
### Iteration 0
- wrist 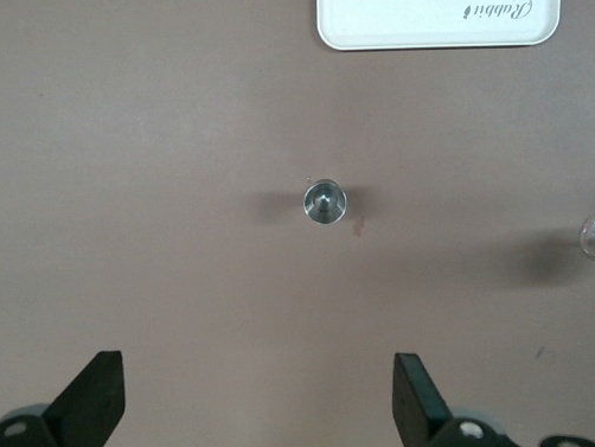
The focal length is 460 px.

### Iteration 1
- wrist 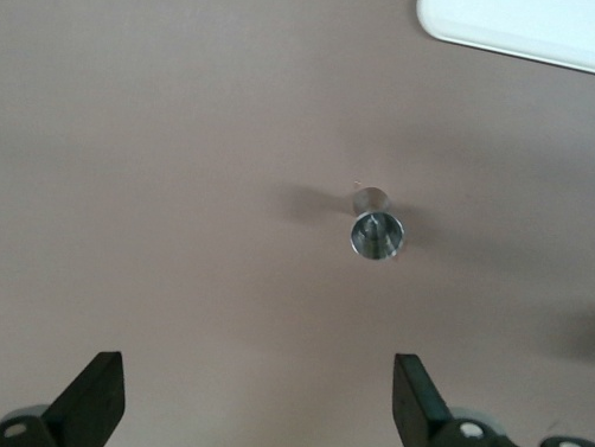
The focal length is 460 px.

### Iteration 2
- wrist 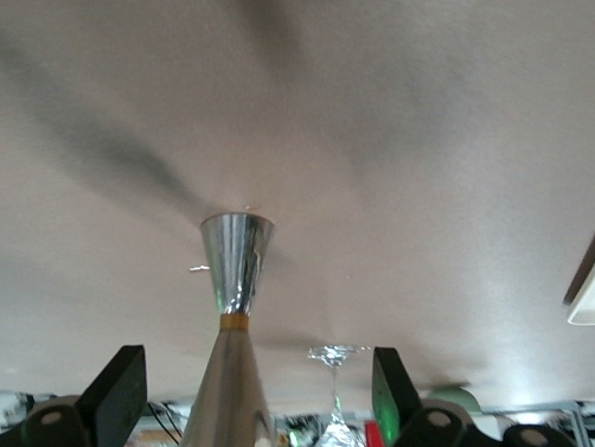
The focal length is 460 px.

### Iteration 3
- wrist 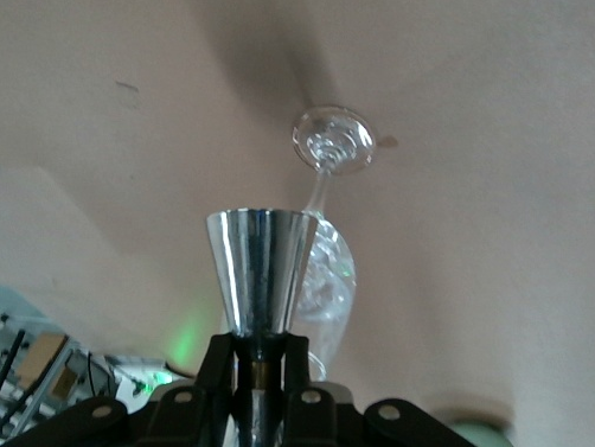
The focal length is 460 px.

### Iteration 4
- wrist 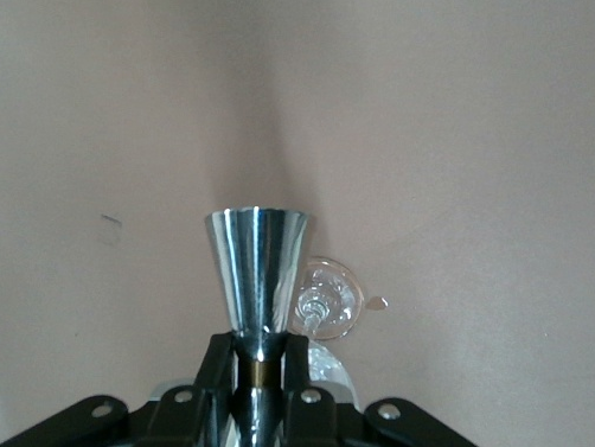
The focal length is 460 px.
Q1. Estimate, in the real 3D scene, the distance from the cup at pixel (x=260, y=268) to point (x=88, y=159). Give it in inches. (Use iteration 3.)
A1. 15.5 inches

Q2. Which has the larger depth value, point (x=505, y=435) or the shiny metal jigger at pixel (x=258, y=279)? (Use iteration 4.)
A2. point (x=505, y=435)

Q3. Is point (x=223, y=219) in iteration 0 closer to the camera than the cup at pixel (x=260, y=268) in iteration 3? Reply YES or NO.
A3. NO

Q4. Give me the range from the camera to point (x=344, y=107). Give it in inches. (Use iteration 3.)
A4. 13.8 inches

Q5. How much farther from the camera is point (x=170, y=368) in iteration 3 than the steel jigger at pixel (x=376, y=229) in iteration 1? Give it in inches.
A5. 18.9 inches

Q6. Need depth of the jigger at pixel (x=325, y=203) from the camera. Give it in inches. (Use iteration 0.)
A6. 20.3 inches

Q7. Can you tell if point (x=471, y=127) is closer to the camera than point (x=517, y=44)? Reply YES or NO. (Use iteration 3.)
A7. NO

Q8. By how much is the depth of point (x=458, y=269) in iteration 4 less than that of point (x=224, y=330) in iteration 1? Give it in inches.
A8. 10.0 inches

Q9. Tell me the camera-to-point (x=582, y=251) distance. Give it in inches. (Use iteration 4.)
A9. 12.5 inches

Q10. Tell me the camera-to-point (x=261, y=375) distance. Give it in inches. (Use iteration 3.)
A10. 5.8 inches

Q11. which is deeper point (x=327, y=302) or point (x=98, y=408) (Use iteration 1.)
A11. point (x=327, y=302)

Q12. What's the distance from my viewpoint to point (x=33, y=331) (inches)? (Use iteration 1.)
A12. 24.1 inches

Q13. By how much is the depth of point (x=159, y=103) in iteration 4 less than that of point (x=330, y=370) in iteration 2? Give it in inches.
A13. 15.9 inches

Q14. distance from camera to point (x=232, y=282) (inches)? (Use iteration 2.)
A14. 9.1 inches

